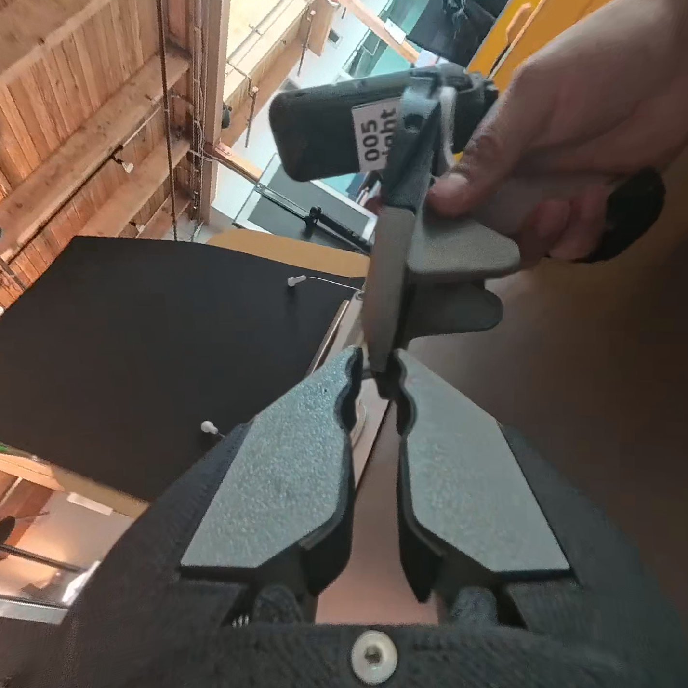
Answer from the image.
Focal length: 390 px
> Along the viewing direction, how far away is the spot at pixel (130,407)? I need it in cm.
39.3
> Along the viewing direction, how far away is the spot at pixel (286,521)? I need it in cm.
7.0
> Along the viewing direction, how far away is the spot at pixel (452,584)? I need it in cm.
6.3
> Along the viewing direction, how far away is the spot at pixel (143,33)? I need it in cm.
458.7
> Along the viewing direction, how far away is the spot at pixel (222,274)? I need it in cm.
48.0
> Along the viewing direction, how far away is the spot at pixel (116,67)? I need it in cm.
444.8
